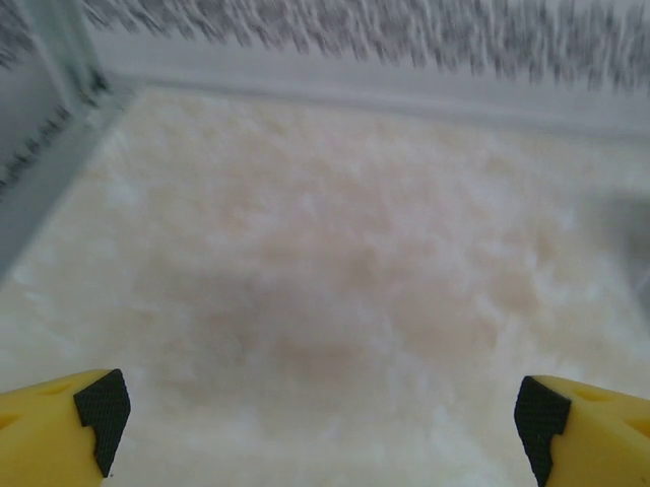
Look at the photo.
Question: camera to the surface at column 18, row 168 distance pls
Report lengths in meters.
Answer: 0.375m

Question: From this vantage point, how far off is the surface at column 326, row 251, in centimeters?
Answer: 29.9cm

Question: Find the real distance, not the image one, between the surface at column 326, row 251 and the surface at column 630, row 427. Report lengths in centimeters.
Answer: 23.9cm

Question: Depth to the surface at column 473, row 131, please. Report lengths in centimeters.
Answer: 40.3cm

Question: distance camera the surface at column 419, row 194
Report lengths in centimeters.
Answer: 34.3cm

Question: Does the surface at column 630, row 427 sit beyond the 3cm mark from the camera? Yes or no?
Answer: Yes

